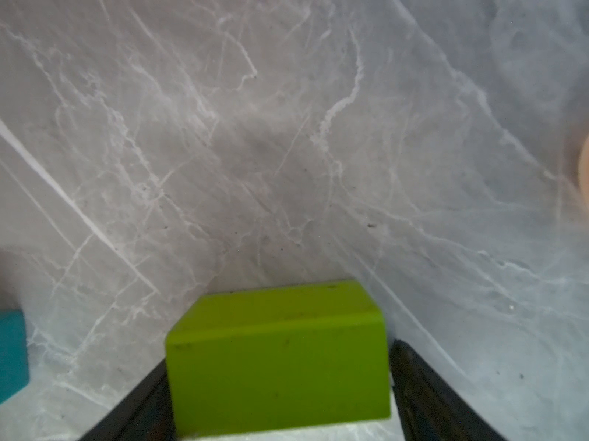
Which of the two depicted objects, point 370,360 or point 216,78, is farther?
point 216,78

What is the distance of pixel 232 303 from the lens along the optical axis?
86 millimetres

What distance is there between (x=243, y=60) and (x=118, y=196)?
67mm

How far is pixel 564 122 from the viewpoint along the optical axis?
9.3 centimetres

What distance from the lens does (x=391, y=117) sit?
9.2 cm

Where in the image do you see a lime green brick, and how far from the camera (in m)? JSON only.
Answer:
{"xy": [278, 358], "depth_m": 0.069}

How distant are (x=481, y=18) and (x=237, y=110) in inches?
3.74

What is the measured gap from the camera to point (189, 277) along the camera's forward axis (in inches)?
3.82

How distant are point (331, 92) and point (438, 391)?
9.5 cm

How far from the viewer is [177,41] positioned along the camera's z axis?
89 mm

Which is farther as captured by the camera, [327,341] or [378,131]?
[378,131]

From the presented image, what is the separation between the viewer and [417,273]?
97 mm

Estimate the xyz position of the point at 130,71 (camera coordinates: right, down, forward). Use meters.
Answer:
(-0.061, -0.052, 0.090)

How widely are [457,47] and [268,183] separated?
0.276 feet

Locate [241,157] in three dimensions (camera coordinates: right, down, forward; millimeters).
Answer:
(-20, -22, 93)

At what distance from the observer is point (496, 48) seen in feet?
0.297

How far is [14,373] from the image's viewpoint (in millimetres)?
95
